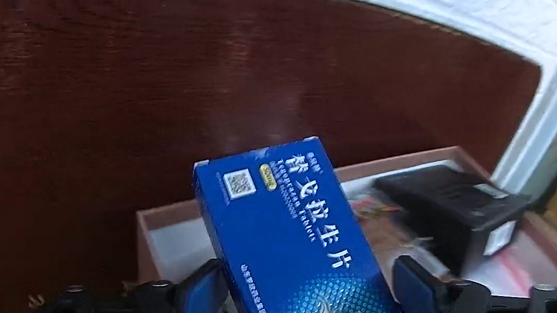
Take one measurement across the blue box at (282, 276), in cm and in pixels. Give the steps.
Actual size ≈ 5.2 cm
Edges: (234, 299), (365, 239)
Apparent size = √((365 - 234)² + (299 - 239)²) = 144 px
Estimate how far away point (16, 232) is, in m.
0.167
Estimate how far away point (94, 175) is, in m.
0.179
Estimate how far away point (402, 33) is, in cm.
23.9
